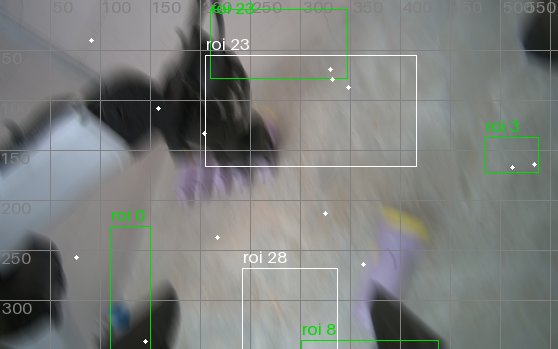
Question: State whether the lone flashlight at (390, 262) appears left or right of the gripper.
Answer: right

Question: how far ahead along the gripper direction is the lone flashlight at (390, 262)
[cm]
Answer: about 9.7 centimetres

